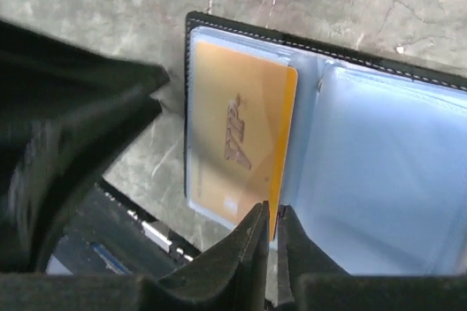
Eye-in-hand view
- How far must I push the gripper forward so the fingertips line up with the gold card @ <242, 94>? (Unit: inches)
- Roughly 1.9 inches
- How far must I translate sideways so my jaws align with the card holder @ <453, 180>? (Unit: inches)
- 2.4 inches to the right
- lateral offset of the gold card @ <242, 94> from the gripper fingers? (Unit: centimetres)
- 1.4 centimetres to the left
